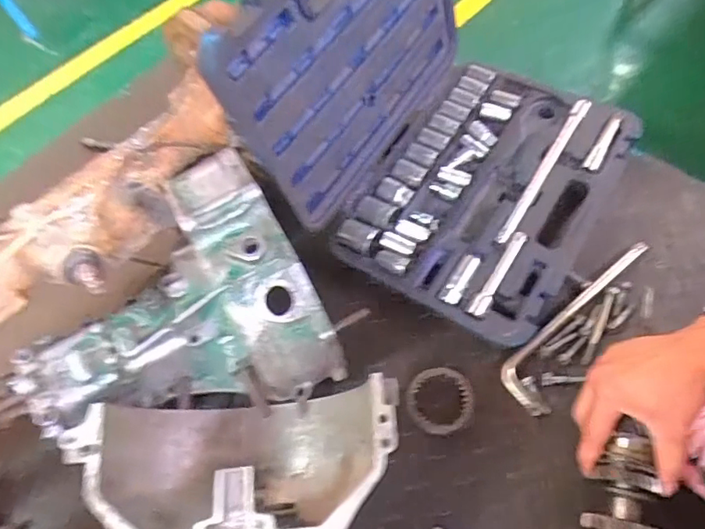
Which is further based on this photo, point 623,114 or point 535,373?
point 623,114

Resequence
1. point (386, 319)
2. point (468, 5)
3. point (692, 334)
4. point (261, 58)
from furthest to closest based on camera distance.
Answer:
point (468, 5)
point (386, 319)
point (261, 58)
point (692, 334)

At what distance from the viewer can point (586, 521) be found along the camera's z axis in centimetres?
46.7

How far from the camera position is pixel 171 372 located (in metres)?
0.590

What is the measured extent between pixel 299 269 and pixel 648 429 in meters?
0.353

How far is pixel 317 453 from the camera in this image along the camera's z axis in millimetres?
576

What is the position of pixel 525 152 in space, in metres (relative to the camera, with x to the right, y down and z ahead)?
(0.232, -0.150, 0.706)

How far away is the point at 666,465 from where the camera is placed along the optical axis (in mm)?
456

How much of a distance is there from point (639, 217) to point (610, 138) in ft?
0.356

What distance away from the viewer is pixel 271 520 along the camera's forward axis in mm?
453

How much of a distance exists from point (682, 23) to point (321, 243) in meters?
1.814

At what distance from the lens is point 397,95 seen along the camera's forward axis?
0.709m

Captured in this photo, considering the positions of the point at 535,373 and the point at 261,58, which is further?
the point at 535,373

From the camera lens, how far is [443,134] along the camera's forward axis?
71.5 centimetres

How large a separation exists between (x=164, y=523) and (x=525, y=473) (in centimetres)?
36.4

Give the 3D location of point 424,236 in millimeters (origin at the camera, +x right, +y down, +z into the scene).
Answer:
(89, -35, 659)

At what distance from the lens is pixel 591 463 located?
490 mm

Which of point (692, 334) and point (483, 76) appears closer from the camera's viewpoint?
point (692, 334)

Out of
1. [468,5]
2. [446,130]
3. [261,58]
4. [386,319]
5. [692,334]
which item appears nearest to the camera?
[692,334]

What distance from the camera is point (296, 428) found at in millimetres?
594

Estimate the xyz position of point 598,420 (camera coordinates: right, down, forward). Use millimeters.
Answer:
(223, 142, 475)

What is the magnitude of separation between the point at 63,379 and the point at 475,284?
1.474ft

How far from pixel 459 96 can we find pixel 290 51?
28.0cm
